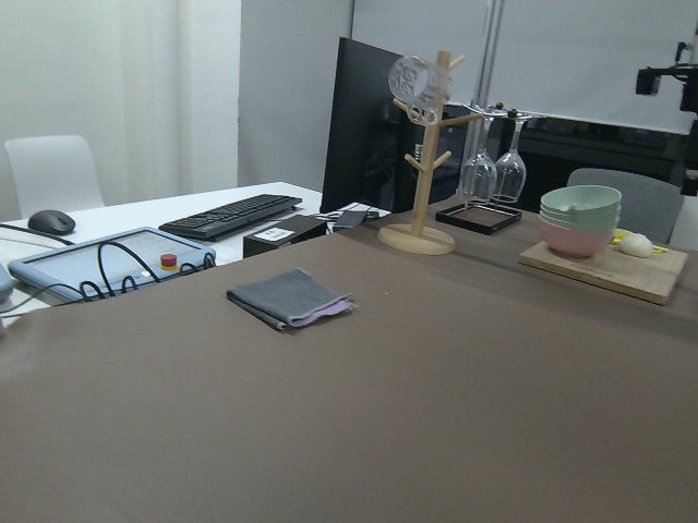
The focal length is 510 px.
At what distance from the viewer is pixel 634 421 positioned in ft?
1.630

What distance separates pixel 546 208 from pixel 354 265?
0.375 m

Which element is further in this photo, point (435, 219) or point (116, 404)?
point (435, 219)

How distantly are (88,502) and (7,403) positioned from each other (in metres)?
0.146

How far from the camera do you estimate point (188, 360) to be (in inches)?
20.27

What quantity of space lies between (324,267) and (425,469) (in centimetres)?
43.3

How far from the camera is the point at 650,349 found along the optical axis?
649 mm

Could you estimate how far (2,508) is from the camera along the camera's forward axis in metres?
0.330

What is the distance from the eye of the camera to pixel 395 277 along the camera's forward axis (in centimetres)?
78.7

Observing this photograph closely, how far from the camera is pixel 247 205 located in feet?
4.509

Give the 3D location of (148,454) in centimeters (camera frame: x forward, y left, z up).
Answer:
(38.8, 15.4, -14.6)

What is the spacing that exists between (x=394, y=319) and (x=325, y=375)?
0.162m

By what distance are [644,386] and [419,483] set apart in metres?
0.323

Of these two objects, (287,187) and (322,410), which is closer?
(322,410)

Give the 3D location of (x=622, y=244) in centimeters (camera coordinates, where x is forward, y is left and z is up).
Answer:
(99.0, -53.2, 3.9)

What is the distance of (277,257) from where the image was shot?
815 millimetres

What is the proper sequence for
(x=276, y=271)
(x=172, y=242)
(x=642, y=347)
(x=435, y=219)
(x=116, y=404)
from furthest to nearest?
(x=435, y=219) → (x=172, y=242) → (x=276, y=271) → (x=642, y=347) → (x=116, y=404)

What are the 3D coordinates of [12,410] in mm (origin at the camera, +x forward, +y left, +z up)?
(417, 278, -121)

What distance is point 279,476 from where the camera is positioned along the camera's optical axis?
38.2 centimetres

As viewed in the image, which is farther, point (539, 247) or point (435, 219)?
point (435, 219)

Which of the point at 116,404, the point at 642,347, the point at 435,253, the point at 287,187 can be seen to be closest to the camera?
the point at 116,404

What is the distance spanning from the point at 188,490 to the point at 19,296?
618 millimetres

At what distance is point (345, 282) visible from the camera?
29.45 inches
